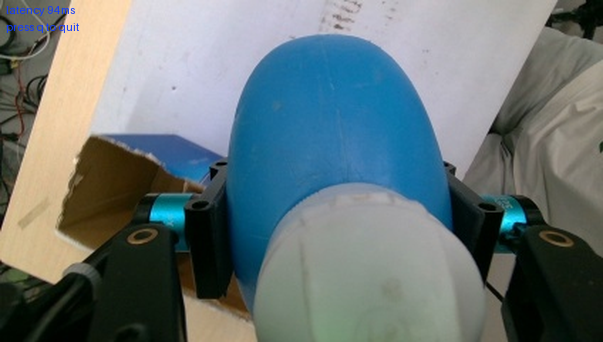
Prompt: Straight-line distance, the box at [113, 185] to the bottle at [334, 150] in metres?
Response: 0.328

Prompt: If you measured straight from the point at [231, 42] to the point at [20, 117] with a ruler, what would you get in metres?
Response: 1.212

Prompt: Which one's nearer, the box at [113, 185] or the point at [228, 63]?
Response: box at [113, 185]

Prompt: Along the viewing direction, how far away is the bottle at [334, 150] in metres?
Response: 0.088

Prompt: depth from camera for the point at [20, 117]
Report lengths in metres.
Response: 1.149

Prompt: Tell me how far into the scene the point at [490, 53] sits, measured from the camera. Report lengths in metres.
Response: 0.399

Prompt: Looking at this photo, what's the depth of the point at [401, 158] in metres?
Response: 0.091

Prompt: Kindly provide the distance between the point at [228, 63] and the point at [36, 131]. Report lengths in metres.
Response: 0.320

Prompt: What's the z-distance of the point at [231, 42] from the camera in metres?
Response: 0.409

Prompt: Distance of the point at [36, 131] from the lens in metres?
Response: 0.464

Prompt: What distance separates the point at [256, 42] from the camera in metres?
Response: 0.408

